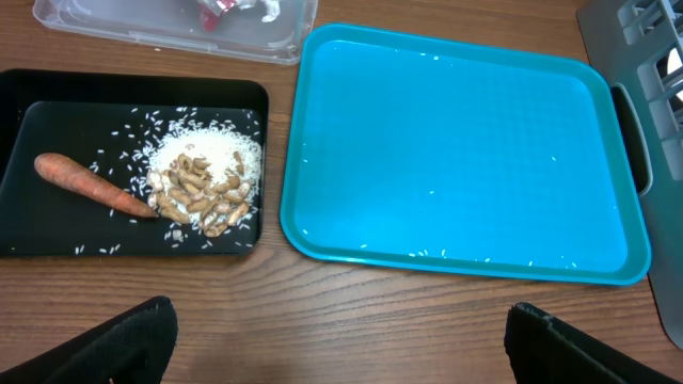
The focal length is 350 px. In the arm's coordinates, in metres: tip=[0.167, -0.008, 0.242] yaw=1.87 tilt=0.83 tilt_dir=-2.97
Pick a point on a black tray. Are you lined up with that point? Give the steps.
Black tray: at (53, 222)
Where the gripper would land if lowered vertically: (303, 322)
Gap right in the picture ≈ -0.242 m
Gap up in the picture ≈ 0.086 m
Picture right, in the arm's axes = (cos(yaw), sin(yaw)) = (cos(1.87), sin(1.87)) = (-0.295, 0.956)
Picture up, in the arm's axes = (-sin(yaw), cos(yaw)) = (-0.956, -0.295)
Move = gap right × picture right + gap up × picture up = -0.242 × (-0.295, 0.956) + 0.086 × (-0.956, -0.295) = (-0.011, -0.257) m
Target = tip + move = (0.167, -0.008) + (-0.011, -0.257) = (0.156, -0.265) m
Length of the move = √((-0.011)² + (-0.257)²) = 0.257 m
Lined up (within 0.02 m)? 0.257 ≥ 0.02, so no
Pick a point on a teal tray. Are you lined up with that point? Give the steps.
Teal tray: at (459, 174)
Where the gripper would land if lowered vertically: (303, 322)
Gap right in the picture ≈ 0.173 m
Gap up in the picture ≈ 0.163 m
Picture right, in the arm's axes = (cos(yaw), sin(yaw)) = (cos(1.87), sin(1.87)) = (-0.295, 0.956)
Picture up, in the arm's axes = (-sin(yaw), cos(yaw)) = (-0.956, -0.295)
Move = gap right × picture right + gap up × picture up = 0.173 × (-0.295, 0.956) + 0.163 × (-0.956, -0.295) = (-0.207, 0.117) m
Target = tip + move = (0.167, -0.008) + (-0.207, 0.117) = (-0.040, 0.109) m
Length of the move = √((-0.207)² + 0.117²) = 0.238 m
Lined up (within 0.02 m)? 0.238 ≥ 0.02, so no
